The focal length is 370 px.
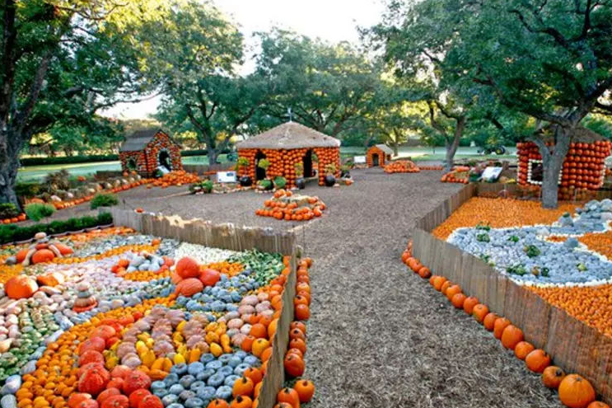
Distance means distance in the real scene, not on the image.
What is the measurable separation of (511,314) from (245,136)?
41973mm

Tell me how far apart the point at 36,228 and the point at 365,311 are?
432 inches

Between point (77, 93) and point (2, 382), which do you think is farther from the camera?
point (77, 93)

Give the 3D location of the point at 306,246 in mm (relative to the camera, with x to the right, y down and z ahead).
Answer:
(40, 1207, 10285)

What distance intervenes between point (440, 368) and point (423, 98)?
2192 cm

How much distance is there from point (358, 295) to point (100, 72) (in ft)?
52.7

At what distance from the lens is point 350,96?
1344 inches

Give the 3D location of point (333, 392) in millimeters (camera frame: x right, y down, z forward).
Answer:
(343, 2305, 4393)

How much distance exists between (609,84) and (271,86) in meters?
23.9

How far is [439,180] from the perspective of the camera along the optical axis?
23.1m

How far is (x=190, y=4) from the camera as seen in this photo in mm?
26044

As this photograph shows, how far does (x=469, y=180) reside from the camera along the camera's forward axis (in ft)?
67.9

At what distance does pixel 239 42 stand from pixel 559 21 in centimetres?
2274

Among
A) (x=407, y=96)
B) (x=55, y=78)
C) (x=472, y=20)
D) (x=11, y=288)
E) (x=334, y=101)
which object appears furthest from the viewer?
(x=334, y=101)

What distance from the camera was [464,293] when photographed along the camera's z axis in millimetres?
6451

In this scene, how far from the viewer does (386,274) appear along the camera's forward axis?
7.92m

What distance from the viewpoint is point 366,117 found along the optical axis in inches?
1510

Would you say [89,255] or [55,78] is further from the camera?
[55,78]

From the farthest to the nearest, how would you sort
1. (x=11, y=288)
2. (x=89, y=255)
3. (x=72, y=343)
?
(x=89, y=255)
(x=11, y=288)
(x=72, y=343)

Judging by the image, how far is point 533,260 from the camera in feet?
25.8

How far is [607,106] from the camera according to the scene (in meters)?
18.3

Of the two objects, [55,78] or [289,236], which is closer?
[289,236]

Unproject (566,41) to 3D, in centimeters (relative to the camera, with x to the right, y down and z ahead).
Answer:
(878, -545, 1195)
